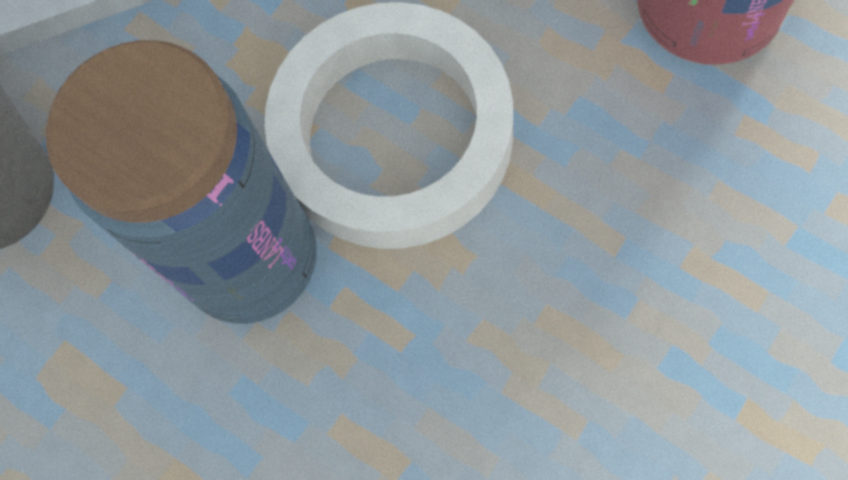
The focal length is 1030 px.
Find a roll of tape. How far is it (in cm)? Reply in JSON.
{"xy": [364, 47], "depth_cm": 45.8}
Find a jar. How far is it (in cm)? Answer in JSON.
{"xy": [181, 179], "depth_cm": 30.2}
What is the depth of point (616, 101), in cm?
45.8
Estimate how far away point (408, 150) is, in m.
0.458
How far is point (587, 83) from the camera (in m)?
0.462
